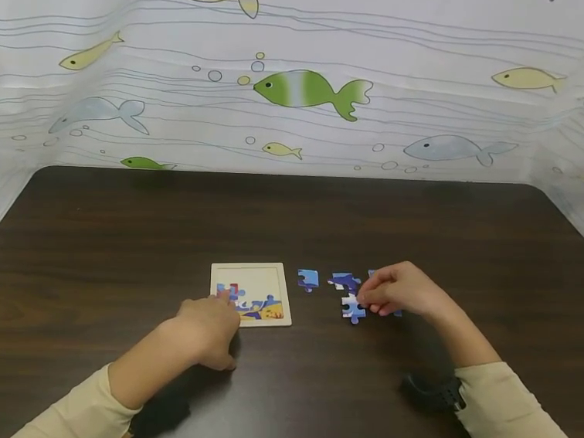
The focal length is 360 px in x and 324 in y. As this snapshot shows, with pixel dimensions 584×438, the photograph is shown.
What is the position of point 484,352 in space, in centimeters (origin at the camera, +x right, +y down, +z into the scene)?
(20.1, 15.5, 42.0)

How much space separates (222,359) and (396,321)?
268 millimetres

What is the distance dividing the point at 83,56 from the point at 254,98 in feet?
0.796

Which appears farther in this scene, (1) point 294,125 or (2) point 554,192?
(2) point 554,192

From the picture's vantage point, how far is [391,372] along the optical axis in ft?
1.589

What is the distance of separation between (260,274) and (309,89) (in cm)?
32.0

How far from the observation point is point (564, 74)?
19.73 inches

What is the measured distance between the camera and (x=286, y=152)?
622 mm

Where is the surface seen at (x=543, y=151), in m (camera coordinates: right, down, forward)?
(0.435, -0.133, 0.676)

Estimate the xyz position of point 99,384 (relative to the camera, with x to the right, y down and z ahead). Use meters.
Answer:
(-0.173, 0.165, 0.316)

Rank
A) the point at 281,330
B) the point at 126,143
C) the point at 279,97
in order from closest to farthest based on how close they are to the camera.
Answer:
the point at 281,330 → the point at 279,97 → the point at 126,143

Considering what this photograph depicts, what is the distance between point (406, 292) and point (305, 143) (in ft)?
0.988

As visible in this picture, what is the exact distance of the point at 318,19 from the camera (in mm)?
433

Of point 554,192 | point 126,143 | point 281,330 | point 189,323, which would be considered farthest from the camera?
point 554,192

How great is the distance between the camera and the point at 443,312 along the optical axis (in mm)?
439

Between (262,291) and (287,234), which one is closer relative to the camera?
(262,291)

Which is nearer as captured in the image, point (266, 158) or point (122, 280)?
point (122, 280)

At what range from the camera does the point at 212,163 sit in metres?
0.645

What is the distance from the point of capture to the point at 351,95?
0.537m

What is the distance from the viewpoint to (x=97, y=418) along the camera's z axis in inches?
11.80

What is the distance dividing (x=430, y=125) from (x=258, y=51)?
29.3 centimetres

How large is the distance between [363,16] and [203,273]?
439 mm

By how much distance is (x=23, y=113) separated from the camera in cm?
44.6
